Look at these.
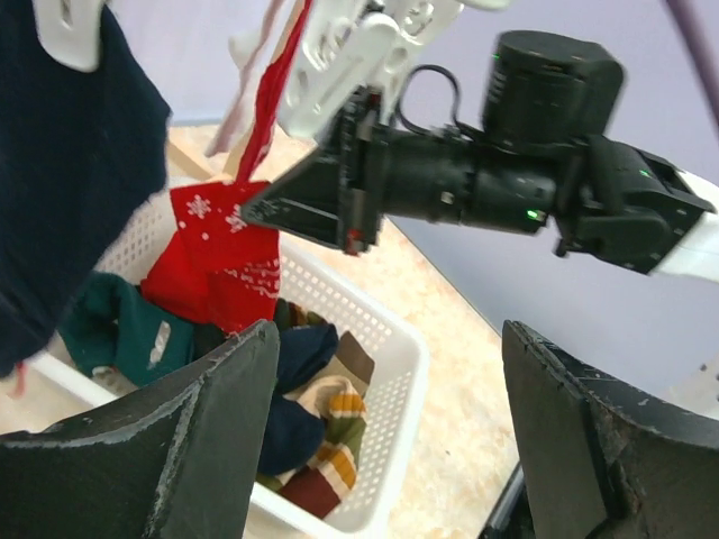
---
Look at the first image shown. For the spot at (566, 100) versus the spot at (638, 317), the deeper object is the spot at (638, 317).
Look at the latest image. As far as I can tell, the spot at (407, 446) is 45.5 centimeters from the camera.
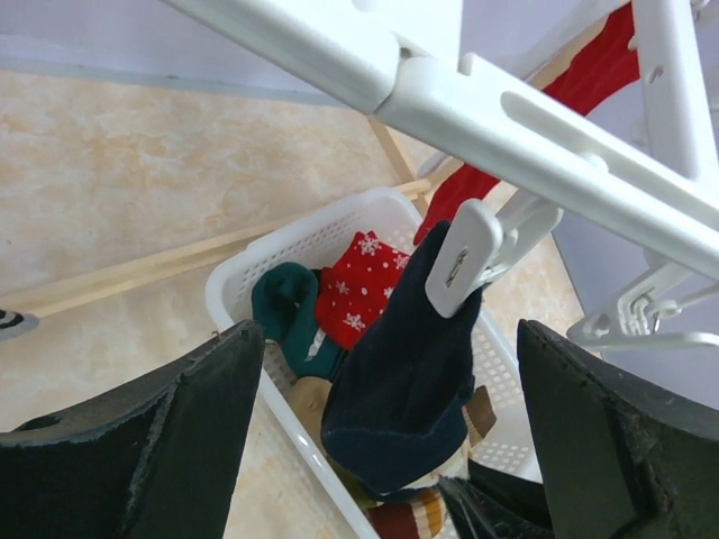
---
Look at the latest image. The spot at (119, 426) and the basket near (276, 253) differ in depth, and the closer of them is the spot at (119, 426).
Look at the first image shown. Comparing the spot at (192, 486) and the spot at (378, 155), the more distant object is the spot at (378, 155).
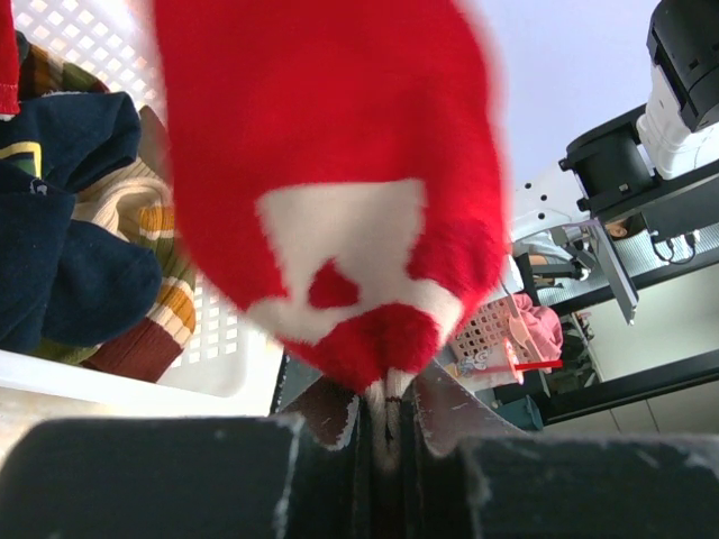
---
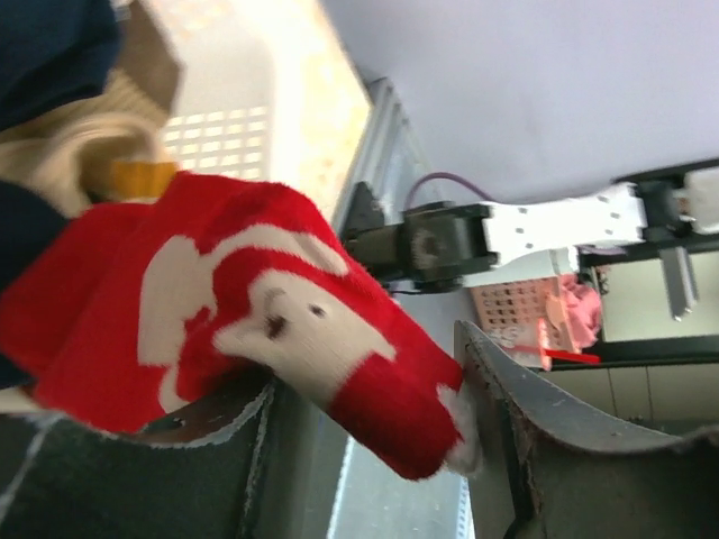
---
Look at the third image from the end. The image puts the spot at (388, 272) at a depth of 46.0 centimeters.
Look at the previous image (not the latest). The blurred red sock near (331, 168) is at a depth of 9.7 centimeters.
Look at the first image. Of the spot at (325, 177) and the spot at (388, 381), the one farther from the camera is the spot at (388, 381).
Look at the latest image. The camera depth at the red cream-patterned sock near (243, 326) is 10.2 centimeters.
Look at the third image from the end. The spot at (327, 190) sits 64.5 centimeters from the camera.
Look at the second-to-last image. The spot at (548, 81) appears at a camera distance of 74.9 centimeters.
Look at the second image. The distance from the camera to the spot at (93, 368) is 44.2 centimeters.
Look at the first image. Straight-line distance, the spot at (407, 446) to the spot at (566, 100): 33.5 centimeters.
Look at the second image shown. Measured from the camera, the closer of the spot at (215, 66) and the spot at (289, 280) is the spot at (289, 280).
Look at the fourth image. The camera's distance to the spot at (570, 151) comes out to 73.5 centimeters.
